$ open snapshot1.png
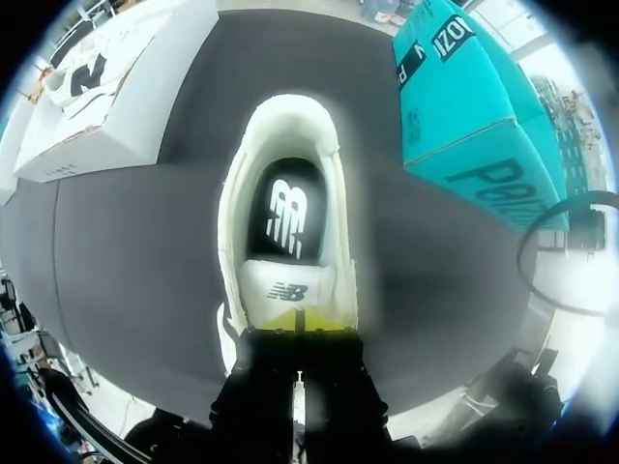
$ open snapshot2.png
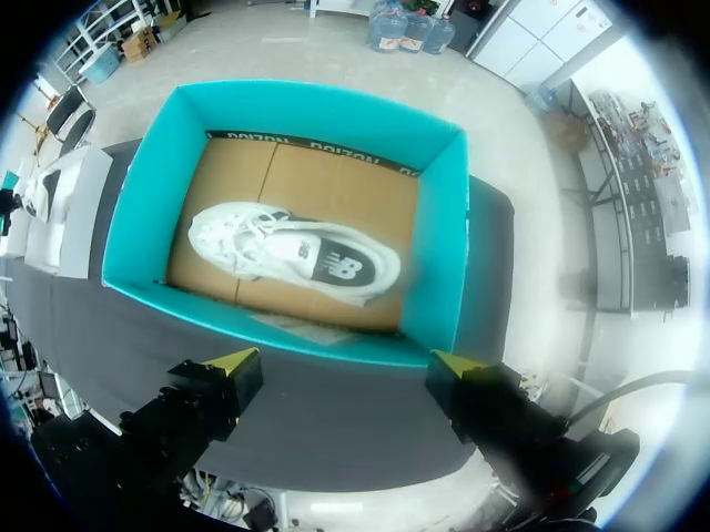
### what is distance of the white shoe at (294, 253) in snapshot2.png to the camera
About 0.254 m.

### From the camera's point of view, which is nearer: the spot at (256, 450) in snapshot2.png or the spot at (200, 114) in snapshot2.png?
That would be the spot at (200, 114) in snapshot2.png.

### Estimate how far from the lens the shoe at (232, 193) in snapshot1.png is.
Somewhere near 0.112 m.

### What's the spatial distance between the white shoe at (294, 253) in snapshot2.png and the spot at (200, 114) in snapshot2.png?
Close to 0.288 m.

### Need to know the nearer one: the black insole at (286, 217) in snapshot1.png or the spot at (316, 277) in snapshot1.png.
The closer one is the spot at (316, 277) in snapshot1.png.

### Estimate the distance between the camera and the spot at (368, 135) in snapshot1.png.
0.208 m from the camera.

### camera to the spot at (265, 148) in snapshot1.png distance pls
The depth is 0.114 m.

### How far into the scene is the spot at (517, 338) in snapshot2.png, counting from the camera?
0.397 m from the camera.

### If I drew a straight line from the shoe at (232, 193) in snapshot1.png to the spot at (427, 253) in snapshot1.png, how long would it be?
roughly 0.232 m

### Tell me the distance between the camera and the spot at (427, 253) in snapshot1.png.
The spot at (427, 253) in snapshot1.png sits about 0.222 m away.

